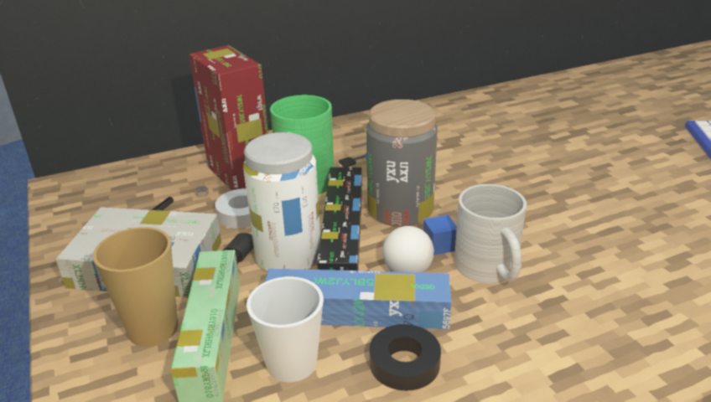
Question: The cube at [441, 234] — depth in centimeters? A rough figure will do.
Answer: about 75 centimeters

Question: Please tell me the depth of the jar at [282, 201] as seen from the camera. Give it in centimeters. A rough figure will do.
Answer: about 68 centimeters

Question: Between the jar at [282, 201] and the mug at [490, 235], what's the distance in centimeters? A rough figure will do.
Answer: about 22 centimeters

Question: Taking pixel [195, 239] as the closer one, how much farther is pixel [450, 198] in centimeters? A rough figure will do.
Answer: about 14 centimeters

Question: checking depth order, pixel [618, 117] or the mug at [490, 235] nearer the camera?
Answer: the mug at [490, 235]

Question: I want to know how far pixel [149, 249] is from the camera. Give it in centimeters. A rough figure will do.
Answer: about 65 centimeters

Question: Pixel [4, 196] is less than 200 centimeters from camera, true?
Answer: nope

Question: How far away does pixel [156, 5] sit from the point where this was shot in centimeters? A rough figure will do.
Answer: about 106 centimeters

